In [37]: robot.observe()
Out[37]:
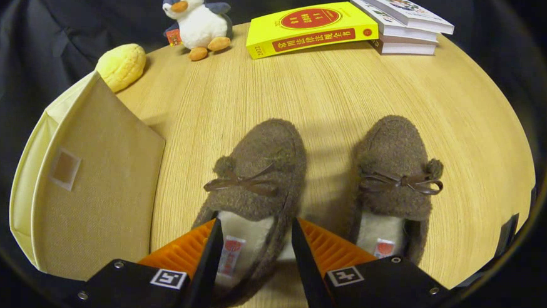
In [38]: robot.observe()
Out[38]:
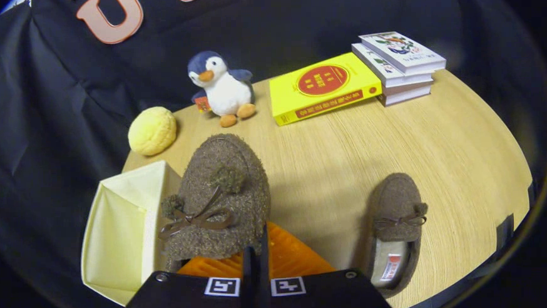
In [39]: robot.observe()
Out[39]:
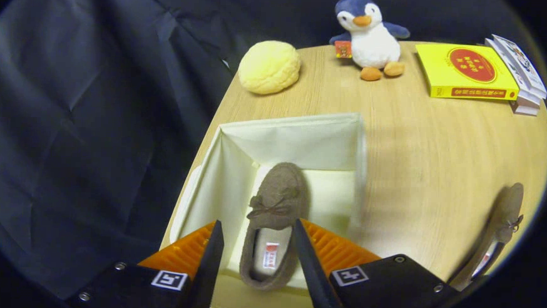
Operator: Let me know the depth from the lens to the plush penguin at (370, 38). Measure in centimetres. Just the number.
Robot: 35.1
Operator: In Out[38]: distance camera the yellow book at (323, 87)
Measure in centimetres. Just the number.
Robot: 46.1
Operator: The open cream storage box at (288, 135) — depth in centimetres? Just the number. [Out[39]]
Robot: 27.0
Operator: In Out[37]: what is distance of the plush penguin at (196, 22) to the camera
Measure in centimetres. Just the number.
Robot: 35.6
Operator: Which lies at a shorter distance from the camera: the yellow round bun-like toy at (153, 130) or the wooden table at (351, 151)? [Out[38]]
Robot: wooden table
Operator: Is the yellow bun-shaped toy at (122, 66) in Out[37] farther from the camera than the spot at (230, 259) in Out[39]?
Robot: Yes
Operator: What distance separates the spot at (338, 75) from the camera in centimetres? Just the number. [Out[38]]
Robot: 46.5
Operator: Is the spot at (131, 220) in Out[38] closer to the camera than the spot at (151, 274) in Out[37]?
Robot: No
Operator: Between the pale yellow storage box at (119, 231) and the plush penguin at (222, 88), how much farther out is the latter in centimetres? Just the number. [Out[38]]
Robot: 19.3
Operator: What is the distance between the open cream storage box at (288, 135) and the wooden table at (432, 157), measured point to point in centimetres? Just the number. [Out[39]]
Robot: 27.6
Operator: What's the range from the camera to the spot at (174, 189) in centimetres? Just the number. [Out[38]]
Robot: 26.8
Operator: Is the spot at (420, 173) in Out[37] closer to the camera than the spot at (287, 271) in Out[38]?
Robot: No
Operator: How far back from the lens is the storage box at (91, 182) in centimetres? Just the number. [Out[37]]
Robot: 14.7
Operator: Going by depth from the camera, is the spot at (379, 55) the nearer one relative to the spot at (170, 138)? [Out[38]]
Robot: Yes
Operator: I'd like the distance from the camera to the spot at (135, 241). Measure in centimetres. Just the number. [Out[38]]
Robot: 34.0
